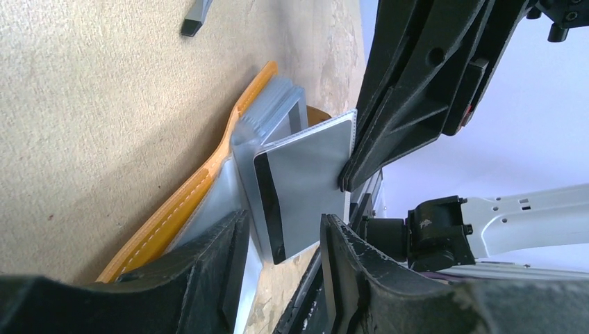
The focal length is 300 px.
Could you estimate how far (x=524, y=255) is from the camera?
0.664 metres

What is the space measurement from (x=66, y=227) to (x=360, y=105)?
0.141 meters

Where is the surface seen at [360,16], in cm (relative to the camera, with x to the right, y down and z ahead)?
(11.5, -28.9, 56.0)

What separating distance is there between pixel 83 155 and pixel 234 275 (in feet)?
0.218

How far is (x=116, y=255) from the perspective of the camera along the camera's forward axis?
10.5 centimetres

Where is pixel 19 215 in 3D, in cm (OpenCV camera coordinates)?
(-7.6, 1.2, 8.0)

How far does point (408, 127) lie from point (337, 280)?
12.8 cm

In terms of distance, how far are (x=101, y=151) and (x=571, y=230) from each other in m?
0.432

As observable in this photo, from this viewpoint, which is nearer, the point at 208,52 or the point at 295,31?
the point at 208,52

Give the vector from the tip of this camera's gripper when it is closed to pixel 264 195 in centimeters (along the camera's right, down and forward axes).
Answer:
(-1.0, -1.1, 0.4)

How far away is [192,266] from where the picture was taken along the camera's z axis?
7.9 centimetres

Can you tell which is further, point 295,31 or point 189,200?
point 295,31

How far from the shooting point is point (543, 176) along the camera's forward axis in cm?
58.0

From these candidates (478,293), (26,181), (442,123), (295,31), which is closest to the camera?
(478,293)

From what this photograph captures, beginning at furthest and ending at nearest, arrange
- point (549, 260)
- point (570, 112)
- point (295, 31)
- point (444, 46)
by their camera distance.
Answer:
point (549, 260) → point (570, 112) → point (295, 31) → point (444, 46)

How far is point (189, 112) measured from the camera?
14.2 centimetres

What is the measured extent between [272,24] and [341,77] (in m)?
0.208

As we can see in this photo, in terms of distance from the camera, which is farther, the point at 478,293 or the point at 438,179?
the point at 438,179

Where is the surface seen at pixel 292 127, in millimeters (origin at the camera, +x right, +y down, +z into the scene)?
(-3, -23, 164)

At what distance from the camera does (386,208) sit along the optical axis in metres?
0.747

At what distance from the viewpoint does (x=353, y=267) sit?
80 mm

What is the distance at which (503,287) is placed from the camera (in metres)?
0.033

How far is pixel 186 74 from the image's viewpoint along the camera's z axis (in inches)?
5.53

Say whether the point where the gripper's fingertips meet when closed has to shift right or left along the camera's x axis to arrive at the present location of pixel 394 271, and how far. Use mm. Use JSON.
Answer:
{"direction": "right", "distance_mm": 33}

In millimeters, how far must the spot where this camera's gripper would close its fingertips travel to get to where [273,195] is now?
14

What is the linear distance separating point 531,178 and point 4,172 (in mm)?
746

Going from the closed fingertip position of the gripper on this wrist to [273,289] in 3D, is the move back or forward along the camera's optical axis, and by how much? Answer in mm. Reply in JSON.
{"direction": "forward", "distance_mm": 66}
